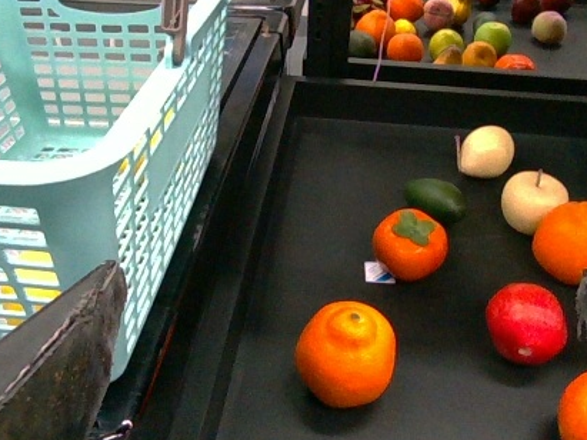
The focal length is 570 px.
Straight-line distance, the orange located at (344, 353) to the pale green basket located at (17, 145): 0.397 m.
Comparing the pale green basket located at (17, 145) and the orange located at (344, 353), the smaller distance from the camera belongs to the orange.
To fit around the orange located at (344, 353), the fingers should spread 0.090 m.
